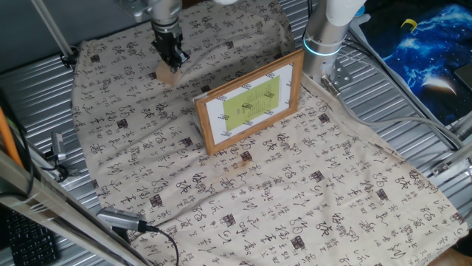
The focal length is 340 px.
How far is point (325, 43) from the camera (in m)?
1.040
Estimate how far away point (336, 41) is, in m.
1.038
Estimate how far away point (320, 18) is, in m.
0.977
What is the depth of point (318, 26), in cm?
100.1
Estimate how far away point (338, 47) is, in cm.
107.9
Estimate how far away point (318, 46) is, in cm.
105.9
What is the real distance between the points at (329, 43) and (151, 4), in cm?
54.1
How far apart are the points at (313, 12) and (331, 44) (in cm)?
11.1
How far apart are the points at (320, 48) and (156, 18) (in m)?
0.514
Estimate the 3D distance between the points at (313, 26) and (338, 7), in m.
0.119
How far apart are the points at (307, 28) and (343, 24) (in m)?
0.116
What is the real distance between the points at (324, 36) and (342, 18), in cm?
8.1
